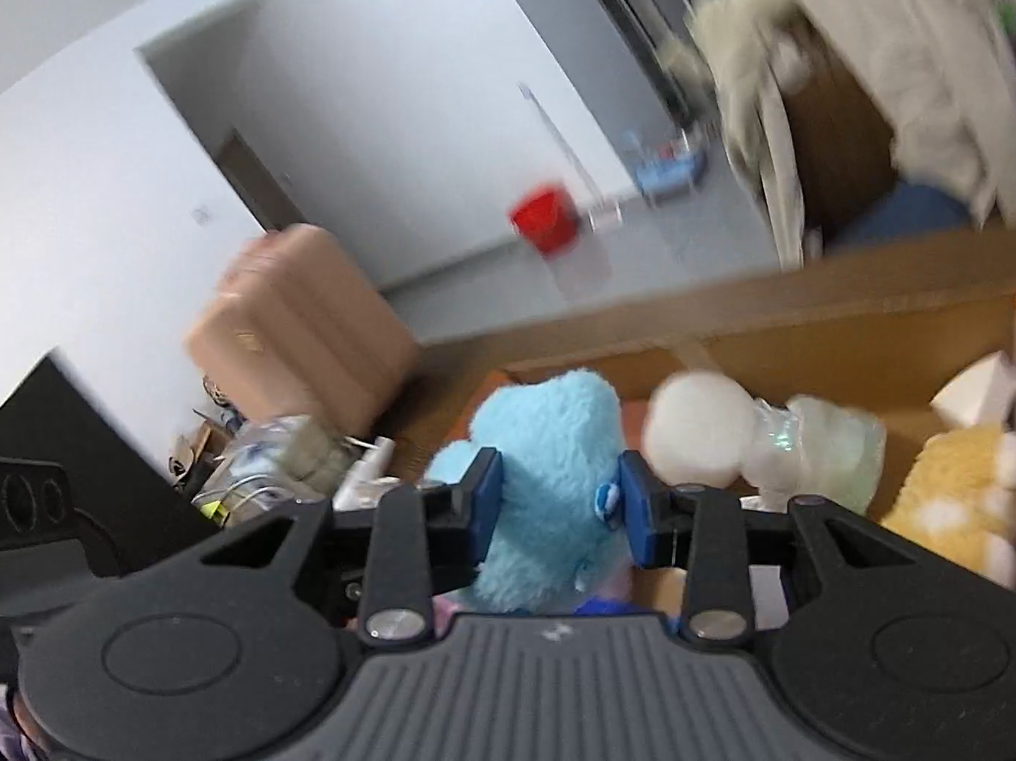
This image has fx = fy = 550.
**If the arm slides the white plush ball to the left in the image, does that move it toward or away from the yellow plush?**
Away from

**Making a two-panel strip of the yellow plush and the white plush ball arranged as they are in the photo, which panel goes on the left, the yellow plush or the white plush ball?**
The white plush ball

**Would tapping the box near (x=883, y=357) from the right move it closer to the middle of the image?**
Yes

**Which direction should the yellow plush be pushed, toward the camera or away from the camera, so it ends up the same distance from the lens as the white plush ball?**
Away from the camera

